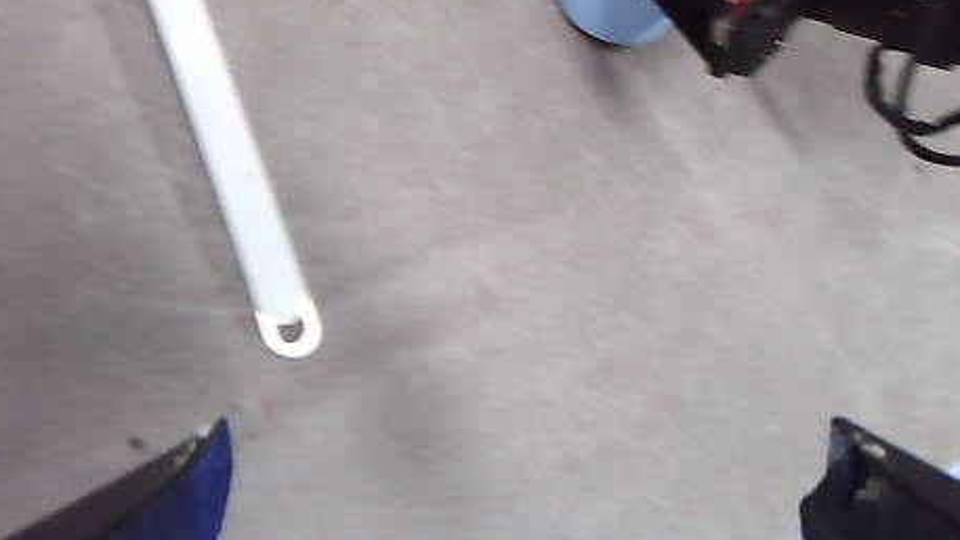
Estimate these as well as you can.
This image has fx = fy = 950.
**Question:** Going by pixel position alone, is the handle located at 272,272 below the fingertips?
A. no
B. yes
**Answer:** A

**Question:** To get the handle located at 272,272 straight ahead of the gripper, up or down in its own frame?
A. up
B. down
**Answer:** B

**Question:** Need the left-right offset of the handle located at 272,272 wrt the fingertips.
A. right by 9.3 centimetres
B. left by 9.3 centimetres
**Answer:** B

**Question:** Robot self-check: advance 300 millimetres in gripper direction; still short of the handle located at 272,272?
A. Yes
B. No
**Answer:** B

